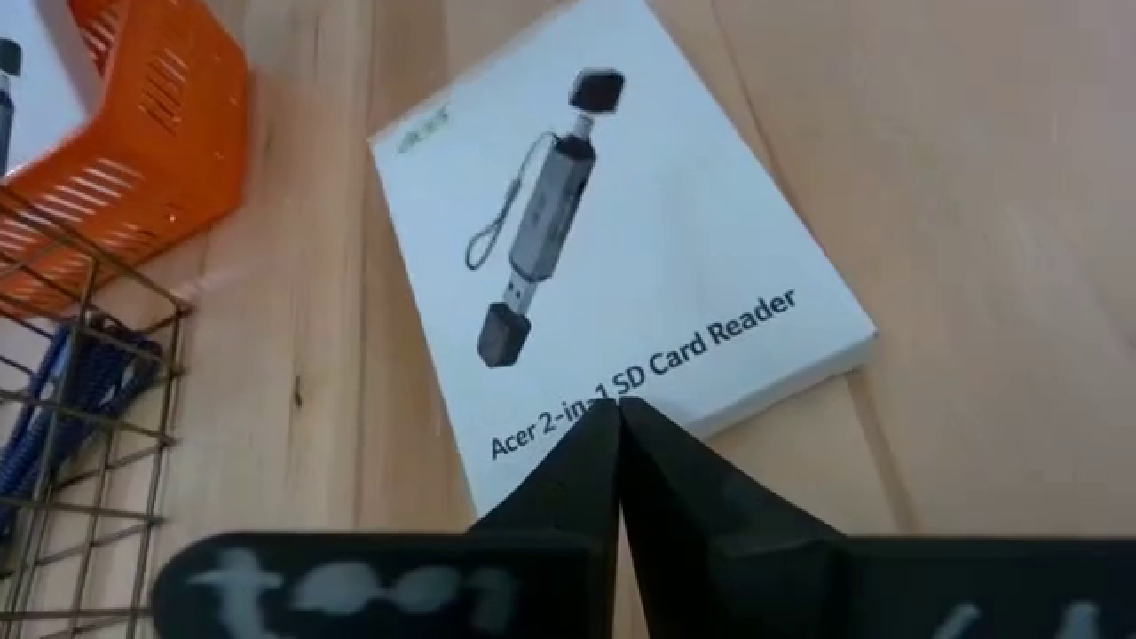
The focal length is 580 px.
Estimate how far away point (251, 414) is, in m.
0.169
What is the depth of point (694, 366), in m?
0.107
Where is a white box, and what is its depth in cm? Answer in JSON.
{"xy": [696, 313], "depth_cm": 11.0}
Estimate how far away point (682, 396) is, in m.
0.107
